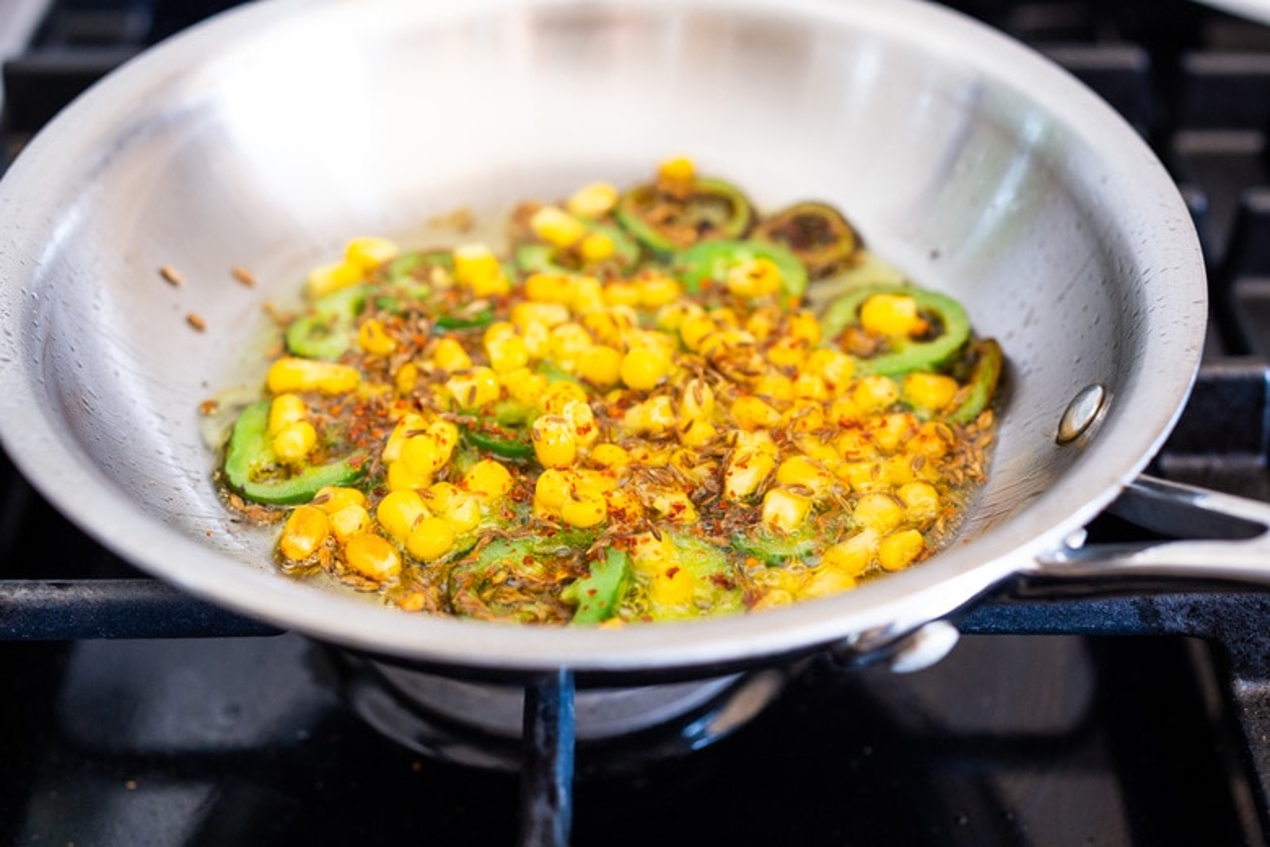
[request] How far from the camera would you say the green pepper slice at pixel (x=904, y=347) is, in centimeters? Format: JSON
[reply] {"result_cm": 38.7}
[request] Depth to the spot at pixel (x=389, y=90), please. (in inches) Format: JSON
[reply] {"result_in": 16.7}
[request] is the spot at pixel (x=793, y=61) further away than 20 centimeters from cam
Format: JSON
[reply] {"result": true}
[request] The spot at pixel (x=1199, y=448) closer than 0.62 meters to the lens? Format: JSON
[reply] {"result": true}
